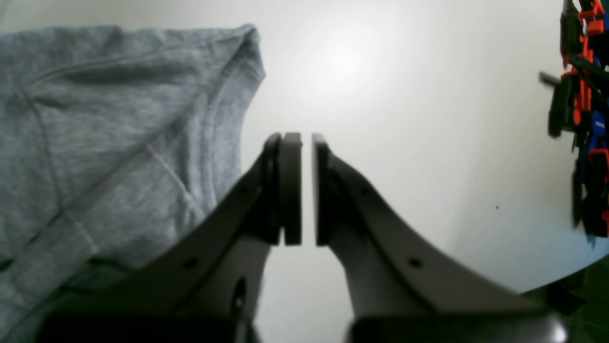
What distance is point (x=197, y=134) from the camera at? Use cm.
18.1
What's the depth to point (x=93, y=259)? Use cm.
15.6
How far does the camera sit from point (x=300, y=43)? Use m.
0.214
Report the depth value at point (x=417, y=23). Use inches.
10.7
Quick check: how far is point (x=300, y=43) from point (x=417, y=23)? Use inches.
5.6
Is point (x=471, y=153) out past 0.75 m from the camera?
no
